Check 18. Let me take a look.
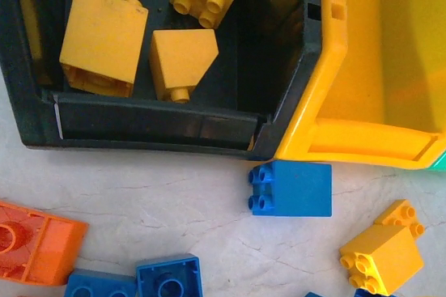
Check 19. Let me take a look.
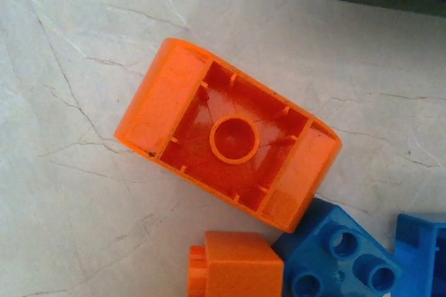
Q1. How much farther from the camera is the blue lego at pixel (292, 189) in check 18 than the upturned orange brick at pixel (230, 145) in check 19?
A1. 3.7 inches

